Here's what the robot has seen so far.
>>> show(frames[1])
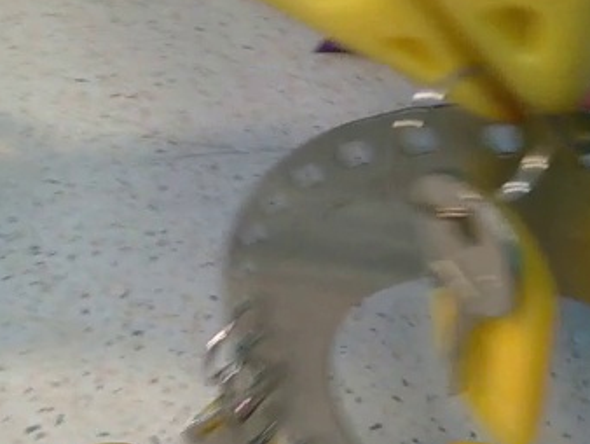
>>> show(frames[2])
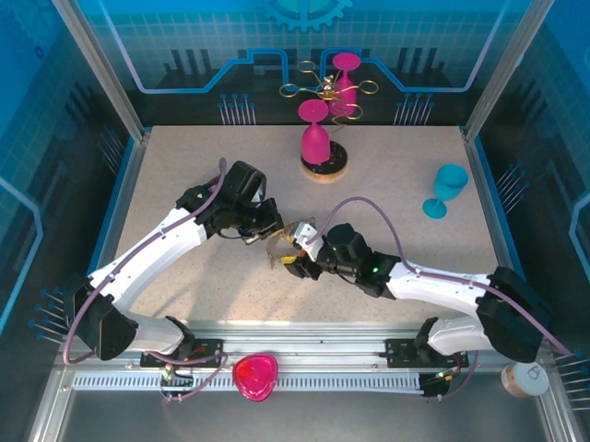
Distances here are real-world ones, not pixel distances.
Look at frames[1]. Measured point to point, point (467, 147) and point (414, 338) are 197 millimetres apart.
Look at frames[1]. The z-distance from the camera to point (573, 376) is 269 millimetres.
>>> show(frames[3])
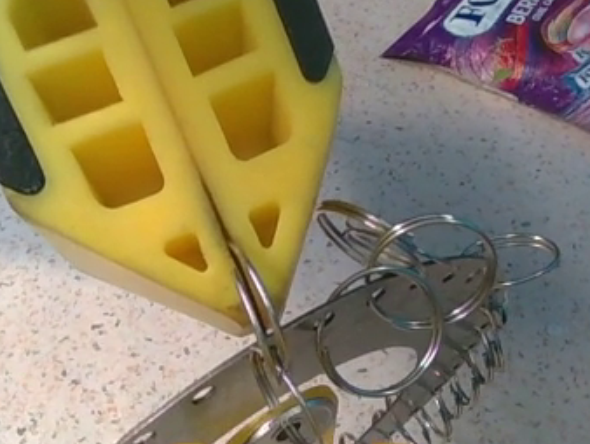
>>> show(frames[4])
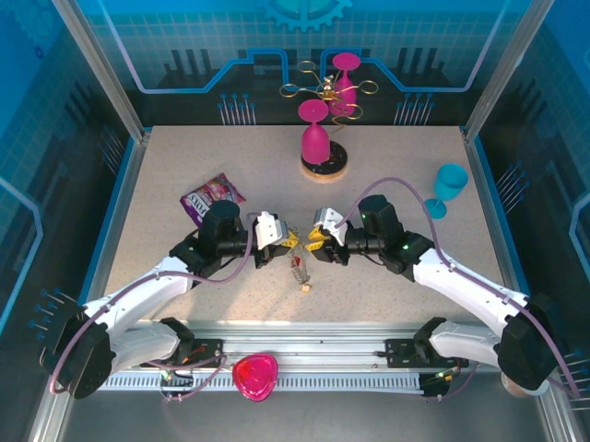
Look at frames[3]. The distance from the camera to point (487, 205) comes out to 373 millimetres.
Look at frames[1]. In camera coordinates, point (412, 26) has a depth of 65 millimetres.
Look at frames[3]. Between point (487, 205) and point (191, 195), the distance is 302 millimetres.
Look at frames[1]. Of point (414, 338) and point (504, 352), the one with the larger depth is point (414, 338).
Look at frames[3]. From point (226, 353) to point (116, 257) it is 233 millimetres.
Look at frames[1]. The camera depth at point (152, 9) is 428 millimetres.
